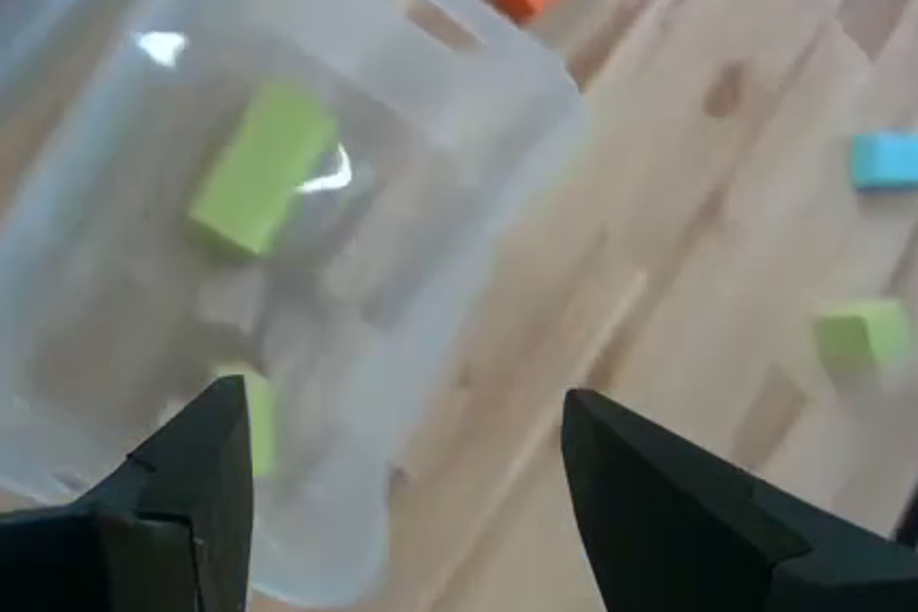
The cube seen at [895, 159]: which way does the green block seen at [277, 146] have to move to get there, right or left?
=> Right.
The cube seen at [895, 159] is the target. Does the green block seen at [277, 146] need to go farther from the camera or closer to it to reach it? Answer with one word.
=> Farther.
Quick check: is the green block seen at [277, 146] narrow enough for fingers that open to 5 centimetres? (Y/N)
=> Y.
